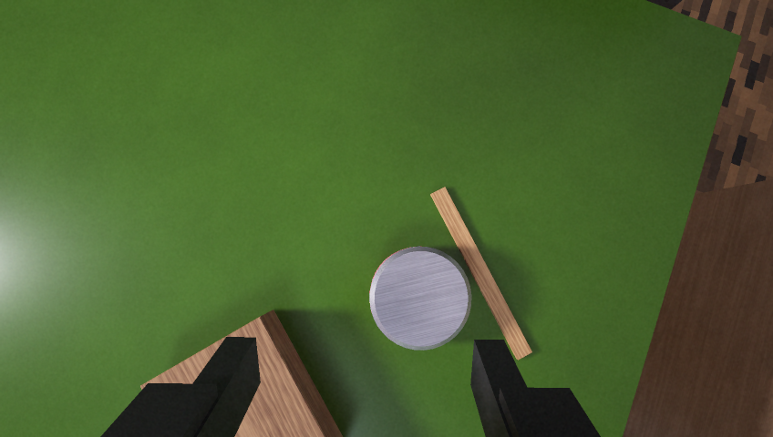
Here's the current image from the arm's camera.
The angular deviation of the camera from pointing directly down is 6°.
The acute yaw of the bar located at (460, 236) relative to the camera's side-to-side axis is 63°.
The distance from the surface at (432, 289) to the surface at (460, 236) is 6.3 cm.
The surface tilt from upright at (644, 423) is 0°.
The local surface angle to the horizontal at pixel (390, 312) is 0°.
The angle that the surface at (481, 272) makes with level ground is 0°.
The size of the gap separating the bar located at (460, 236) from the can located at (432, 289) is 1.1 cm.
